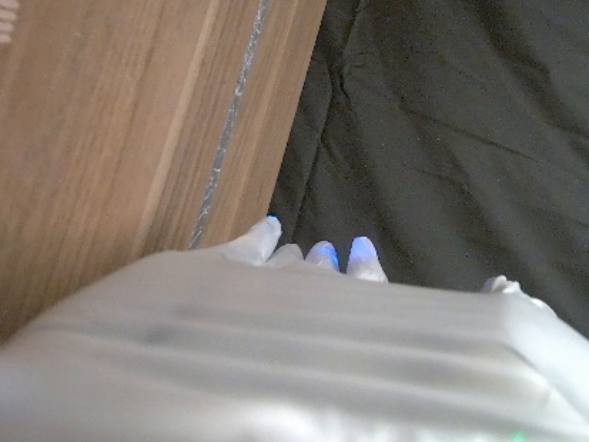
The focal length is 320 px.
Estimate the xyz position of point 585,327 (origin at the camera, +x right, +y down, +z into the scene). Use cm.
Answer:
(53.7, 18.3, 49.9)

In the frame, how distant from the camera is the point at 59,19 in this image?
12.8cm

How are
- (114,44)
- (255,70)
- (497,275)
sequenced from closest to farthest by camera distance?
1. (114,44)
2. (255,70)
3. (497,275)

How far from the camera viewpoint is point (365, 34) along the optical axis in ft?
1.881

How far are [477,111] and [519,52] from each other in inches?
5.95

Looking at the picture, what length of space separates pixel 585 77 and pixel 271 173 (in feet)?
2.110

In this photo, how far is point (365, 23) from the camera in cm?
57.5

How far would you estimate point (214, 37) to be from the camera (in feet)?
0.757

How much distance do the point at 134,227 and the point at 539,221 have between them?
2.075 ft

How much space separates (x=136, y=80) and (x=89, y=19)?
0.034 metres

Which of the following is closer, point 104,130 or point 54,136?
point 54,136

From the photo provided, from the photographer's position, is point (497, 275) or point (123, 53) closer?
point (123, 53)

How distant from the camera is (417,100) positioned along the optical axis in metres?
0.557

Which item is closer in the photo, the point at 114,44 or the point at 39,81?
the point at 39,81

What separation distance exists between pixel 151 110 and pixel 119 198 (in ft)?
0.154

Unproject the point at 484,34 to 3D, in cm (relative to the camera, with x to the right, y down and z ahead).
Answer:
(36.8, -33.5, 56.1)

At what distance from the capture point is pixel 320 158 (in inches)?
21.97

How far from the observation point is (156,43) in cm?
17.8

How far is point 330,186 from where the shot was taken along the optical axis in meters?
0.553

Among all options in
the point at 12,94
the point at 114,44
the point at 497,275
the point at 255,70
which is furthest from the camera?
the point at 497,275

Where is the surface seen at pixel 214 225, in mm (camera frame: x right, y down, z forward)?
(-74, 5, 327)

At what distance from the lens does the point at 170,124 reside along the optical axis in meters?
0.210

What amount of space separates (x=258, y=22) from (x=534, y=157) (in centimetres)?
54.2
